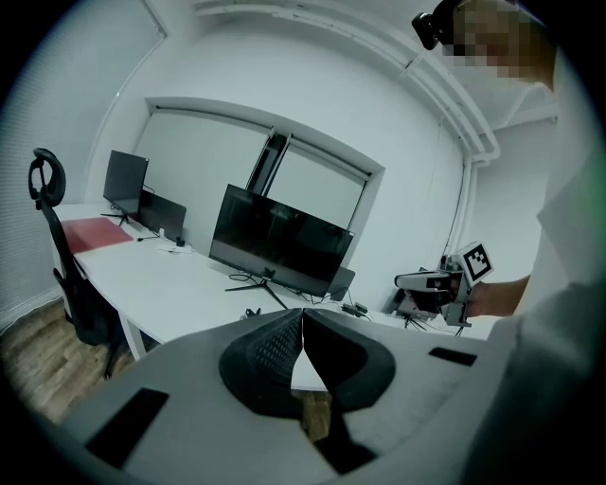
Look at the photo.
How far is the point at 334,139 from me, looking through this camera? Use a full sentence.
The point at 334,139 lies at roughly 83.0 cm from the camera.

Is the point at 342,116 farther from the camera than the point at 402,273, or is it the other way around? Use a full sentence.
Of the point at 342,116 and the point at 402,273, the more distant from the viewpoint is the point at 402,273.

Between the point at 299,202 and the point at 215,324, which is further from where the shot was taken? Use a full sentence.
Measured from the camera, the farther of the point at 215,324 and the point at 299,202 is the point at 299,202.

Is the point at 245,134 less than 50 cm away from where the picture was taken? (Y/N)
N

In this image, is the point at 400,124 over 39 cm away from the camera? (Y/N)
Y

